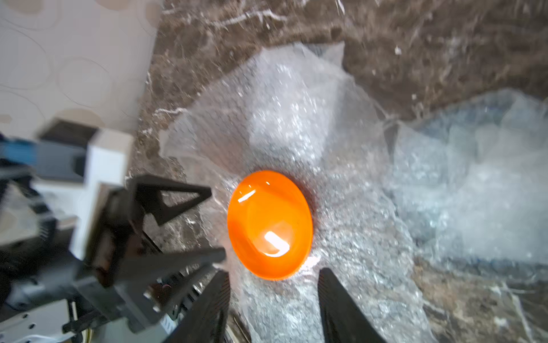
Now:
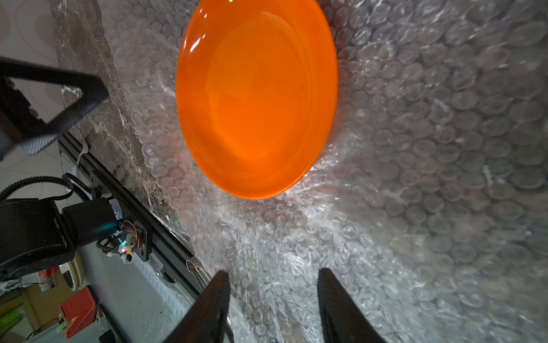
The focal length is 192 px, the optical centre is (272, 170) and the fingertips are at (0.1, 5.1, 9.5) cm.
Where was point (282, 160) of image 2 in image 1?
[287, 258]
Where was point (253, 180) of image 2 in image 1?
[269, 267]
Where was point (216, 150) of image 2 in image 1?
[248, 246]
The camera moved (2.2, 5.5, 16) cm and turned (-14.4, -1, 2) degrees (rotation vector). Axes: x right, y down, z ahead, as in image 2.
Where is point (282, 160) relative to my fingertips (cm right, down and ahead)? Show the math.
Same point in image 1: (287, 258)
Lens distortion: small, but non-square pixels can throw off triangulation
Estimated depth ≈ 14.8 cm
Right of the camera = (x - centre x) · depth / focal length = (282 - 272) · 14.8 / 192 = 0.8 cm
Down from the camera = (y - centre y) · depth / focal length = (160 - 170) · 14.8 / 192 = -0.8 cm
From the fingertips = (right, down, depth) - fingertips = (0.8, -0.8, 14.8) - (0.1, 5.1, 9.5) = (0.7, -5.9, 5.3) cm
If I closed now, would that point be between the fingertips? no
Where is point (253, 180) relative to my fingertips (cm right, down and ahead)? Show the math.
Same point in image 1: (269, 267)
Lens distortion: small, but non-square pixels can throw off triangulation
Estimated depth ≈ 16.4 cm
Right of the camera = (x - centre x) · depth / focal length = (253 - 272) · 16.4 / 192 = -1.6 cm
Down from the camera = (y - centre y) · depth / focal length = (180 - 170) · 16.4 / 192 = 0.9 cm
From the fingertips = (right, down, depth) - fingertips = (-1.6, 0.9, 16.4) - (0.1, 5.1, 9.5) = (-1.7, -4.2, 6.9) cm
If I closed now, would that point be between the fingertips? no
